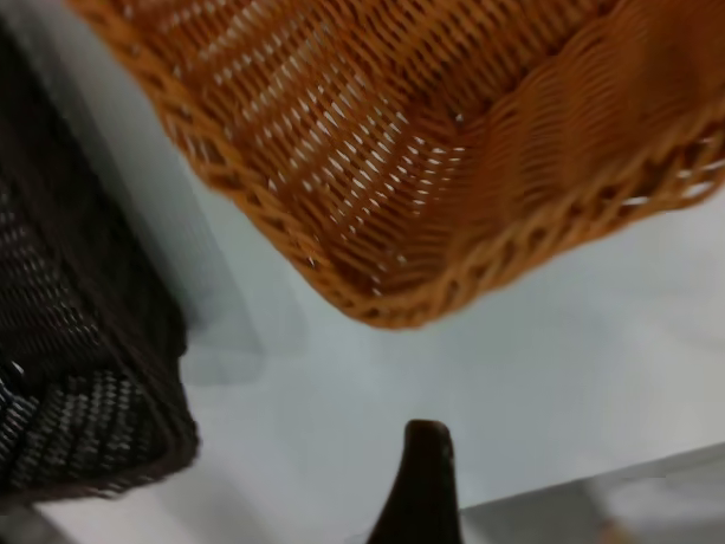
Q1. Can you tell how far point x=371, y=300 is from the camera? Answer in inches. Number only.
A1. 10.3

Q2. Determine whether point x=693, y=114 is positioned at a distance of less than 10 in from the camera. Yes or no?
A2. yes

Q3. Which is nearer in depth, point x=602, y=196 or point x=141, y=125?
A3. point x=602, y=196

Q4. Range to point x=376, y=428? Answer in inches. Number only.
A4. 17.4

